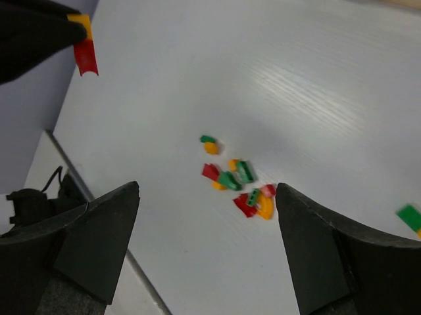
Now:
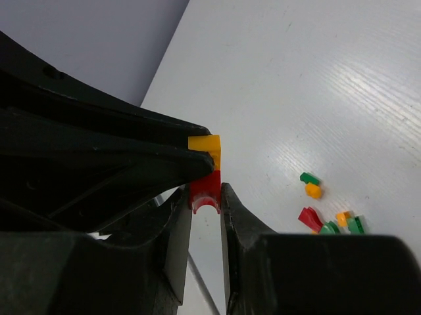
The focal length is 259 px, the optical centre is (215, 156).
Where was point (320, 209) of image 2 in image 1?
[218, 162]
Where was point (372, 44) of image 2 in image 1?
[240, 23]
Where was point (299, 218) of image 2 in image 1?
[203, 174]
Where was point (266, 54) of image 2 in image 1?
[166, 41]
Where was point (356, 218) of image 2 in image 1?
[243, 162]
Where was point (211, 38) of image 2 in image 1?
[120, 33]
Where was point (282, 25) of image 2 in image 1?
[176, 16]
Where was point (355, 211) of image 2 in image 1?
[243, 158]
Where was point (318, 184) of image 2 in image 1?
[214, 142]
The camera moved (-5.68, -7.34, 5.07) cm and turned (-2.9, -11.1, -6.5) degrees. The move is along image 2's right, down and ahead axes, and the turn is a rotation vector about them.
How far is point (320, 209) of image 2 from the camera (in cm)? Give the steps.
In image 1: (218, 162)
Lens distortion: small
Corrected for the turn = (218, 162) rotated by (2.9, 11.1, 6.5) degrees = (269, 152)
Shift in y = 152 - 209 = -57 px
Pixels from centre = 152 - 156 = -4 px
Depth = (focal length * move down - pixels from centre * move ahead) / shift = (259 * (-7.34) - (-4) * 5.07) / (-57) = (-1901.06 - (-20.28)) / (-57) = -1880.78 / (-57) = 33.0 cm
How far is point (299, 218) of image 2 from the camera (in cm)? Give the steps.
In image 1: (203, 174)
Lens distortion: small
Corrected for the turn = (203, 174) rotated by (2.9, 11.1, 6.5) degrees = (252, 162)
Shift in y = 162 - 218 = -56 px
Pixels from centre = 162 - 156 = 6 px
Depth = (focal length * move down - pixels from centre * move ahead) / shift = (259 * (-7.34) - 6 * 5.07) / (-56) = (-1901.06 - 30.42) / (-56) = -1931.48 / (-56) = 34.5 cm
